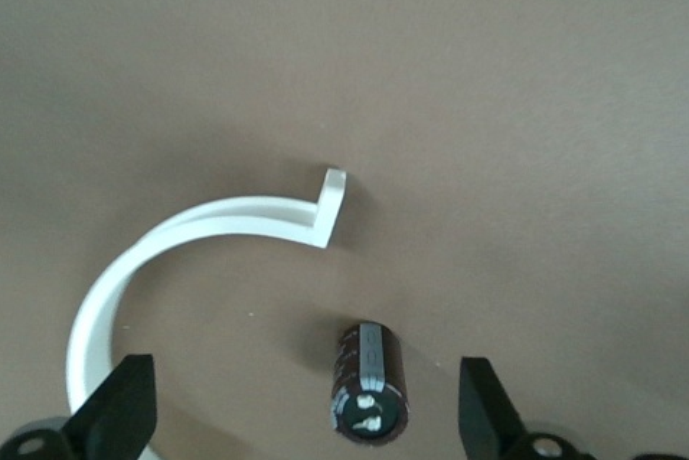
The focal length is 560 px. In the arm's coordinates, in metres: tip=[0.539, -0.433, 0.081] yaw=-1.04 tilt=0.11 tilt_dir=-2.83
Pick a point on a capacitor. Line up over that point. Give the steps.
Capacitor: pixel (371, 391)
Spot straight below the gripper: (322, 287)
Gap right in the image ≈ 0.020 m
Gap up in the image ≈ -0.021 m
Image right, in the arm's axes = (cos(yaw), sin(yaw)) = (cos(-1.04), sin(-1.04)) = (0.506, -0.862)
Image up, in the arm's axes = (-sin(yaw), cos(yaw)) = (0.862, 0.506)
Move = gap right × image right + gap up × image up = 0.020 × (0.506, -0.862) + (-0.021) × (0.862, 0.506) = (-0.008, -0.028) m
Goal = tip + move = (0.539, -0.433) + (-0.008, -0.028) = (0.531, -0.461) m
Distance to move = √((-0.008)² + (-0.028)²) = 0.029 m
Lined up before the move (within 0.02 m)? 0.029 ≥ 0.02, so no
